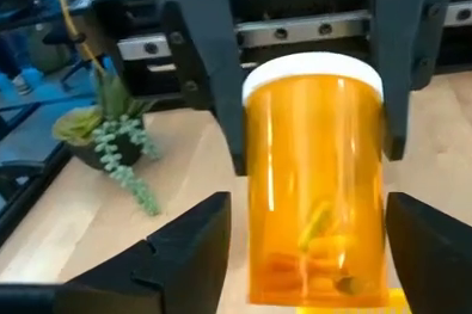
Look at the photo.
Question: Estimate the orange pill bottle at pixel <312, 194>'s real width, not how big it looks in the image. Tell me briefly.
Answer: Close to 3.8 centimeters.

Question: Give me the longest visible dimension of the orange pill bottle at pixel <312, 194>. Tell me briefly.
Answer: I'd say 6.3 centimeters.

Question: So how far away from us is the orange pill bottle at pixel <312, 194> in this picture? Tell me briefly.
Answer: It's about 10.2 centimeters away.

